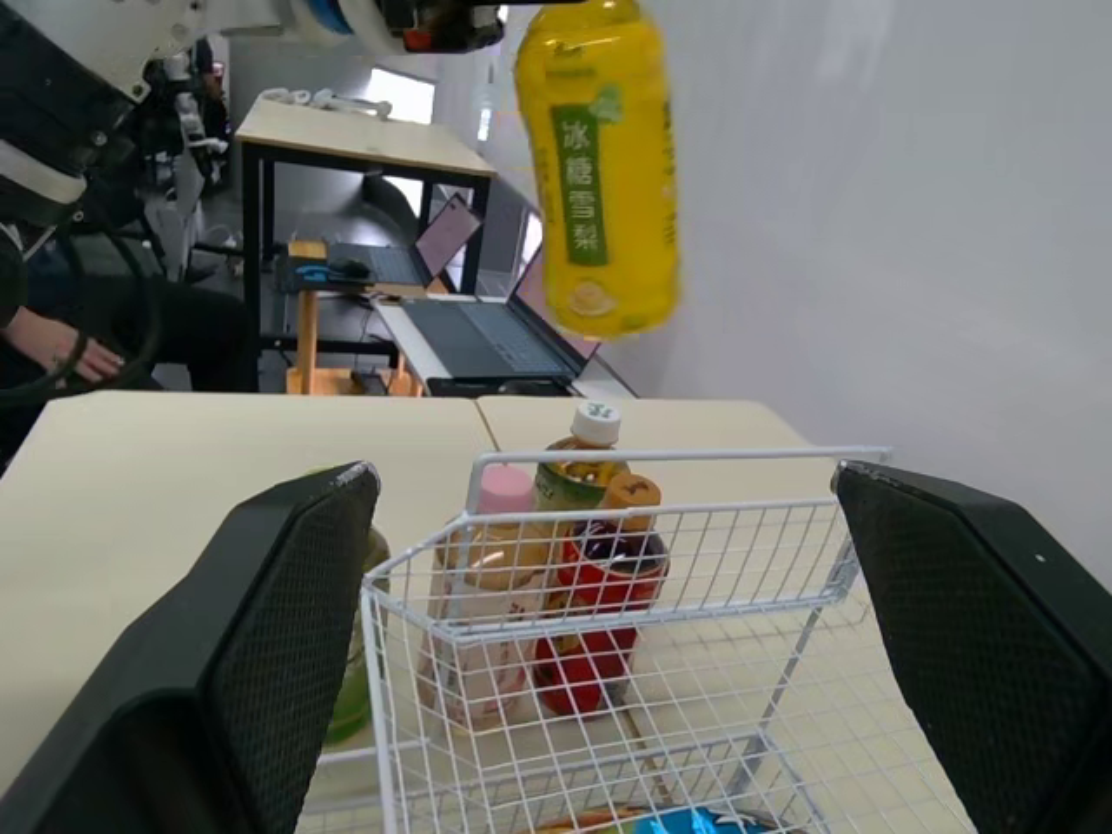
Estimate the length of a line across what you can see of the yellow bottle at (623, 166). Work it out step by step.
Actual size ≈ 4.8 cm
Endpoints: (538, 175), (675, 161)
Size in pixels = √((675 − 538)² + (175 − 161)²) = 138 px
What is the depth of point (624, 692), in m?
0.414
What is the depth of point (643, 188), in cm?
23.3
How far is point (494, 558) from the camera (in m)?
0.332
